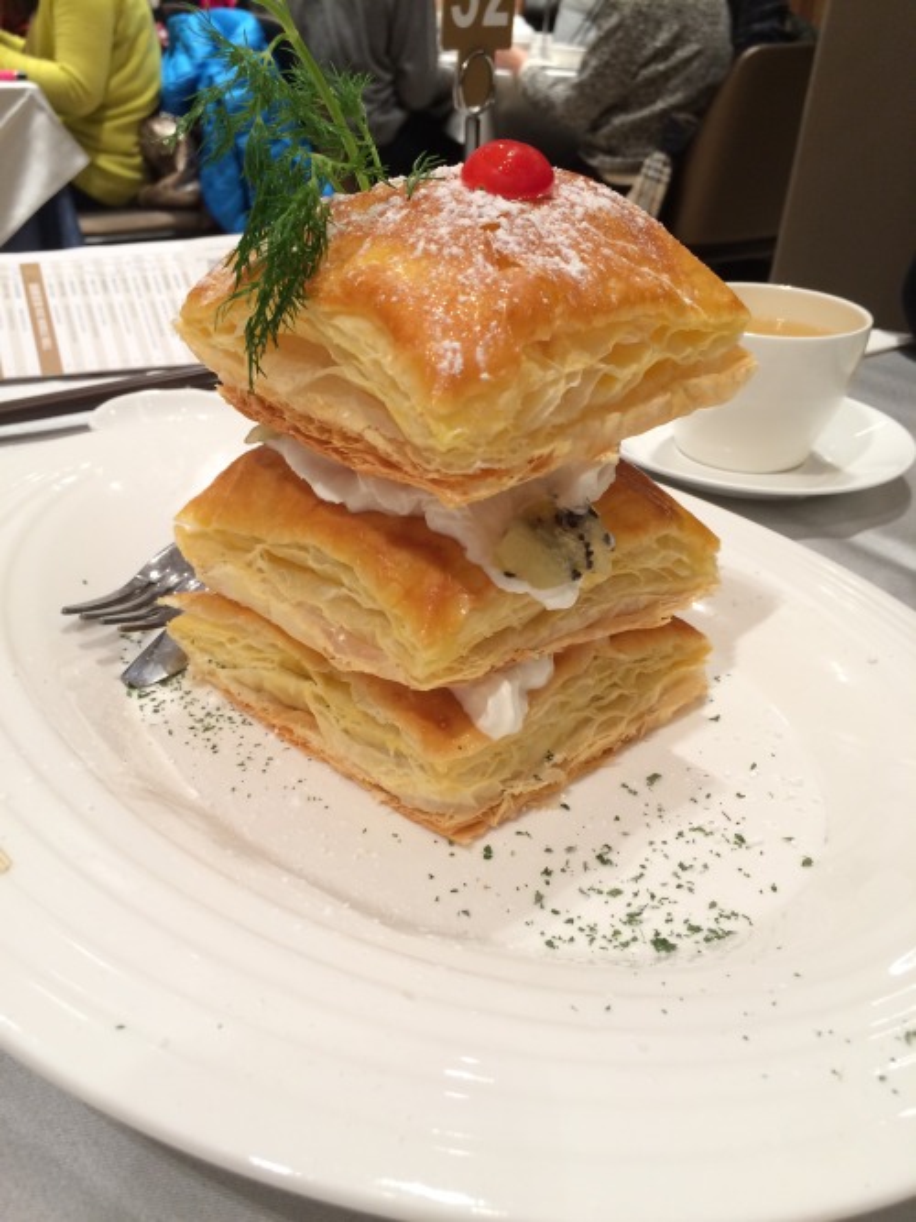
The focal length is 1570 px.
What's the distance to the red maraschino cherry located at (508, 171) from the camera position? Depth: 33.1 centimeters.
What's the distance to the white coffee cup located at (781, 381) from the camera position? Depth: 45.7 centimeters.
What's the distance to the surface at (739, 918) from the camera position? Depth: 32.1 centimeters.
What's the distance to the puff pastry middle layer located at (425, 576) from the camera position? Depth: 32.7 centimeters.
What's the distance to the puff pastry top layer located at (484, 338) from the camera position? Depth: 29.9 centimeters.
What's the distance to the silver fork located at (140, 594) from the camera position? Depth: 39.1 centimeters.
